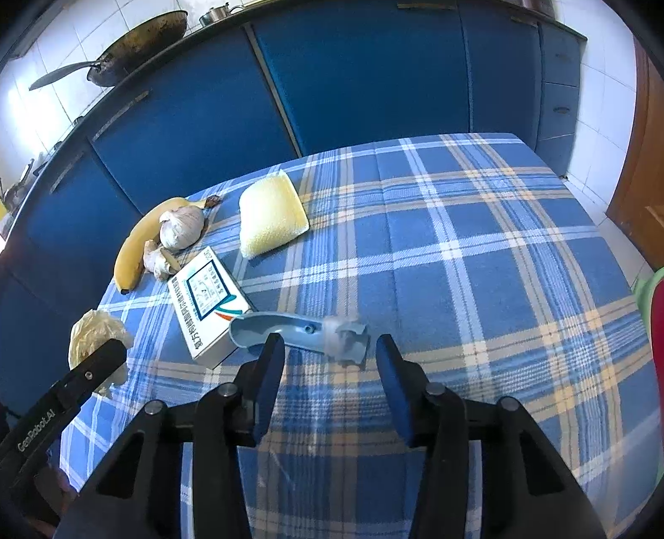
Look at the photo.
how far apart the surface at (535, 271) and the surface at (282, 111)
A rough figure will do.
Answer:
48 cm
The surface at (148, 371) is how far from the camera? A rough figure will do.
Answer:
16 cm
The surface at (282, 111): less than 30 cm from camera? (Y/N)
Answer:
N
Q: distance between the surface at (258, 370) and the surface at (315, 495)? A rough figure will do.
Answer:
7 cm
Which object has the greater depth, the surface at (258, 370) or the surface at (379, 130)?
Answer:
The surface at (379, 130)
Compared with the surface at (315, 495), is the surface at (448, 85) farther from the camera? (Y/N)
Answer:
Y
